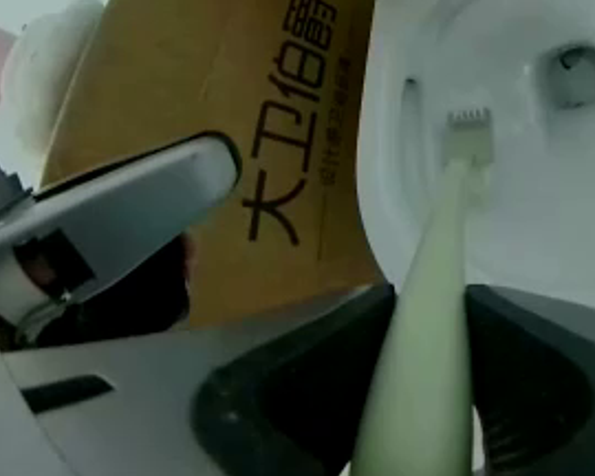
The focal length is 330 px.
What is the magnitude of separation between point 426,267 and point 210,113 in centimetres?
31.8

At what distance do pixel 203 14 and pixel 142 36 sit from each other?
0.076 metres

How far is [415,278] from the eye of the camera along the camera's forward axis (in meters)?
0.110

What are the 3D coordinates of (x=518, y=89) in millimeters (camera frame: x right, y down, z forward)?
(272, -178, 324)

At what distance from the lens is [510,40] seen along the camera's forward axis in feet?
0.977

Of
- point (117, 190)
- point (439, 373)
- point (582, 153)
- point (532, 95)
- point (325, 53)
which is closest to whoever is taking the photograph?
point (439, 373)

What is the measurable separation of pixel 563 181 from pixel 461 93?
16.4 centimetres

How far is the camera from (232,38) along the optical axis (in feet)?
1.175

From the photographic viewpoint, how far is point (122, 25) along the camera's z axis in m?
0.294

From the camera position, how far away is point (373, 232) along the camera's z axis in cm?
30.5

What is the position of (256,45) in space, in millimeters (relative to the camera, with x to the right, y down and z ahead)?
(-63, -225, 374)

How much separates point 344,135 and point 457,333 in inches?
15.47

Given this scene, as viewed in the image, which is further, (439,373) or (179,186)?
(179,186)

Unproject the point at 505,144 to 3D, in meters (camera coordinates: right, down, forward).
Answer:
(0.243, -0.102, 0.332)

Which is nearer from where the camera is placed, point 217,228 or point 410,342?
point 410,342

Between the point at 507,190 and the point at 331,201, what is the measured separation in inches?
8.83

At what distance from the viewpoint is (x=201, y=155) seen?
127 millimetres

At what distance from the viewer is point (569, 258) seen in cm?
22.8

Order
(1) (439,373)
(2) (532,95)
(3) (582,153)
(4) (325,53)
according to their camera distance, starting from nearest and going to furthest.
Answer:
1. (1) (439,373)
2. (3) (582,153)
3. (2) (532,95)
4. (4) (325,53)

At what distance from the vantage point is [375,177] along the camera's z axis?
31.0cm

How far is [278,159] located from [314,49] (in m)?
0.161

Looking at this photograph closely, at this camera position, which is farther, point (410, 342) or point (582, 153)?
point (582, 153)

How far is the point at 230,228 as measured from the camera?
1.267ft
